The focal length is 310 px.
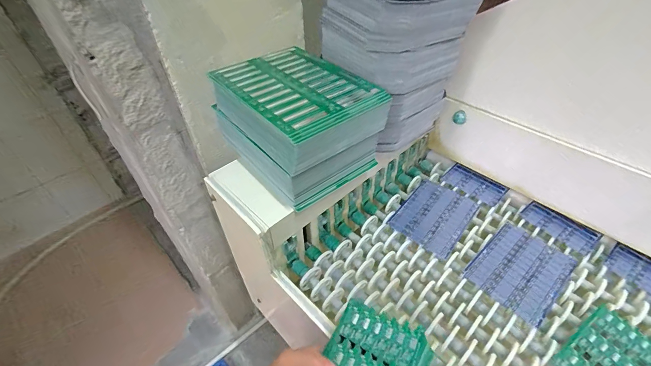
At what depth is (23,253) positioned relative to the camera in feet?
5.836

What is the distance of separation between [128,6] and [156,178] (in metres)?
0.352

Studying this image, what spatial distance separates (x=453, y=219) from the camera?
1.744ft

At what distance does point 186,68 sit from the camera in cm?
63.0

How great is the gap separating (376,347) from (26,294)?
85.81 inches

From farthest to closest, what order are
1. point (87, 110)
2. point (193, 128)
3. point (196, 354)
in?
point (87, 110) > point (196, 354) > point (193, 128)

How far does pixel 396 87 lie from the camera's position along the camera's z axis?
16.94 inches

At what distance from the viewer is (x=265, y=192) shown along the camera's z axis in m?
0.465

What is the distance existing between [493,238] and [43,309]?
218.2 centimetres

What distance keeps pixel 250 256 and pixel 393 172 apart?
0.615 meters

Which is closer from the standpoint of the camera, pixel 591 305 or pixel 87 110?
pixel 591 305

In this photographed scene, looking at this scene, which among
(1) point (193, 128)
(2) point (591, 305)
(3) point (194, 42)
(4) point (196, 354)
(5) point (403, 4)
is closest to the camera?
(5) point (403, 4)

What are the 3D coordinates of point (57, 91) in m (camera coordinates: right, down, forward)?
(-1.484, -0.504, 1.735)

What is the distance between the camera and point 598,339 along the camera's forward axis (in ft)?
1.285

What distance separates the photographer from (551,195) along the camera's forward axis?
1.805ft

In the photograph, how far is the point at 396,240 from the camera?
0.524 meters

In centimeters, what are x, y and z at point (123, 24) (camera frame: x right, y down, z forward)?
(-35.5, -27.8, 54.9)

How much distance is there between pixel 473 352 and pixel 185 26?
0.712 metres

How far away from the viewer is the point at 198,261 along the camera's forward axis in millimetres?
1046

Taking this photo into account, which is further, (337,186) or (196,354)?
(196,354)

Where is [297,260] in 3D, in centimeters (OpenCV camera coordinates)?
(-4.5, 12.4, 50.1)

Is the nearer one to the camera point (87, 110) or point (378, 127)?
point (378, 127)

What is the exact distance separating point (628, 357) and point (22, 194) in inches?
102.30
